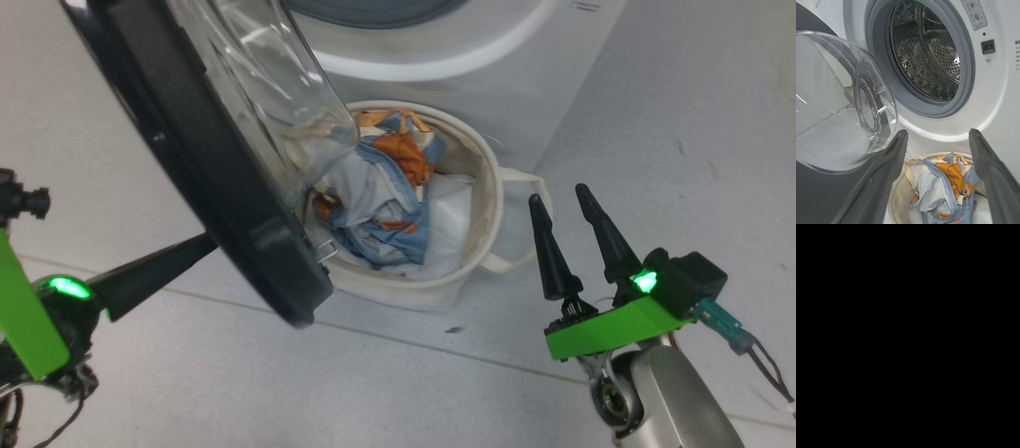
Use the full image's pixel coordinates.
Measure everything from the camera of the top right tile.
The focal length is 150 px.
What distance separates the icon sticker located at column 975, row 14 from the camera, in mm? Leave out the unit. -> 236
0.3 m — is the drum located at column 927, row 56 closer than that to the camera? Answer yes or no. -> No
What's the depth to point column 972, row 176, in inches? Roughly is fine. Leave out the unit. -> 14
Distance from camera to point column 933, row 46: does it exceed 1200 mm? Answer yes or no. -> No
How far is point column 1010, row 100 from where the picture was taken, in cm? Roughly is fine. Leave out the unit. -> 25
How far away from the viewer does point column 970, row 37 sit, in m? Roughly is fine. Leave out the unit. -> 0.26
